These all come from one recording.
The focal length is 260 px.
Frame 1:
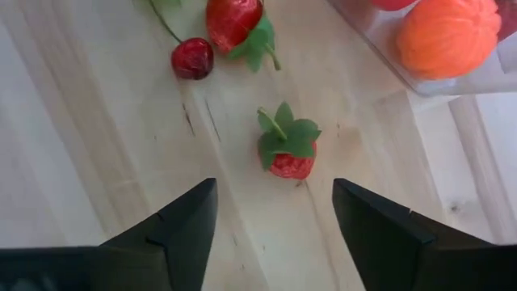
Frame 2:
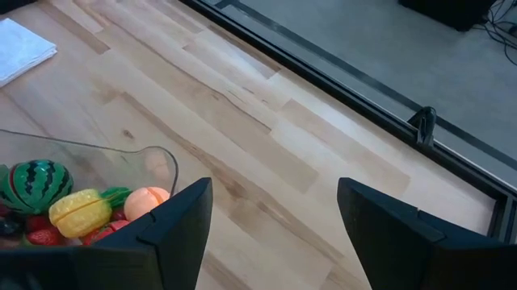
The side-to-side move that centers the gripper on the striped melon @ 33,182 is 24.3 centimeters left.
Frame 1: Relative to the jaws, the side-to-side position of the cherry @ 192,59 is 4.3 centimeters left.
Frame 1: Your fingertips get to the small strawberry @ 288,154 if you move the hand 0.5 centimeters right, 0.6 centimeters up and 2.5 centimeters forward.
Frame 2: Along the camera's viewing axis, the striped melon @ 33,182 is 27.1 centimeters out.
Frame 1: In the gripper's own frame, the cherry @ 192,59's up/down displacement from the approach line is 4.9 centimeters up.
